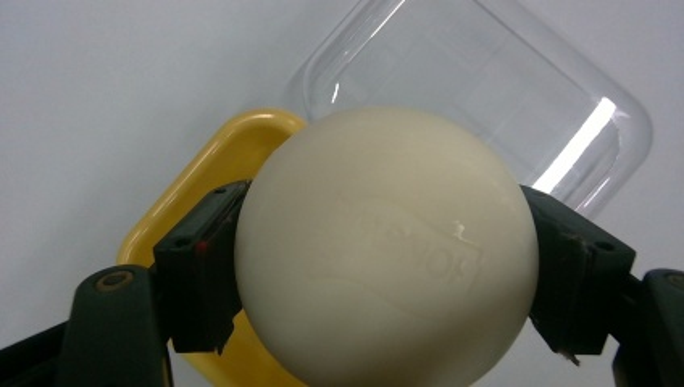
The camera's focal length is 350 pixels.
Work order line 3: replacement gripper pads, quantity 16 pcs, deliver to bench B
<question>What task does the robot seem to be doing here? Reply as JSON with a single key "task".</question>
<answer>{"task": "moving a held object over or near two small containers"}</answer>
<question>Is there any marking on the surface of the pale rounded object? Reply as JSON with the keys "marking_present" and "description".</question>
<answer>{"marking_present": true, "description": "faint raised or pressed lettering in the same colour as the surface"}</answer>
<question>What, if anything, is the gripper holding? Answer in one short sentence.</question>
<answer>The gripper is holding a smooth, rounded, off-white object that looks like a bar of soap.</answer>
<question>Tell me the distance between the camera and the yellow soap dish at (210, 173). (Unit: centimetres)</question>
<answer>Roughly 13.2cm.</answer>
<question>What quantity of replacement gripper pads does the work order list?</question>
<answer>16 pcs</answer>
